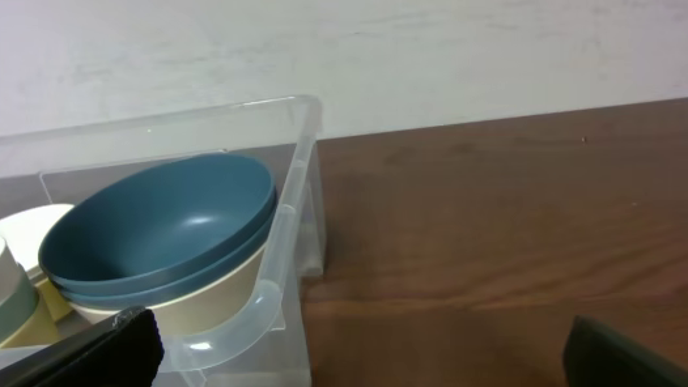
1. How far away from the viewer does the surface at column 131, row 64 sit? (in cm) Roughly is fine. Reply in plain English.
58cm or so.
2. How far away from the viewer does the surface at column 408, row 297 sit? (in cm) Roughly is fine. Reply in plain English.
33cm or so.
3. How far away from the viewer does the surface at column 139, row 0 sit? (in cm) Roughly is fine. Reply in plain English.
53cm or so.
